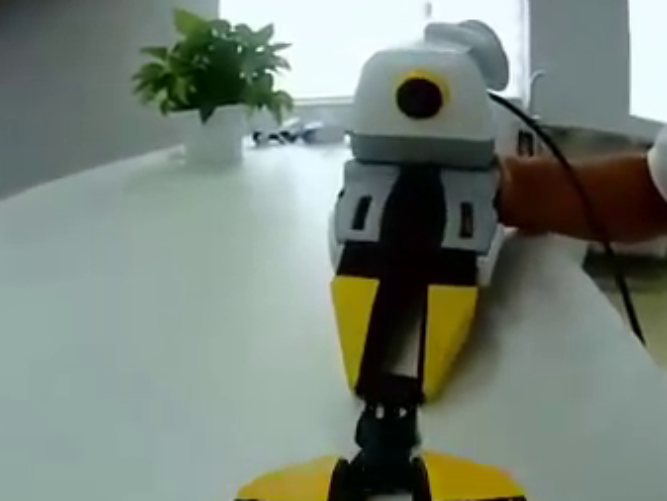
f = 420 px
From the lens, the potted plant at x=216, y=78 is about 0.797 meters away.
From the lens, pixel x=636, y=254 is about 1.923 meters away.
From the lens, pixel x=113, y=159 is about 2.391 meters away.
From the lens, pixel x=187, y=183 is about 0.662 meters away.
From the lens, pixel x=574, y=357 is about 0.171 meters away.
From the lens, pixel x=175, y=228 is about 0.405 meters away.
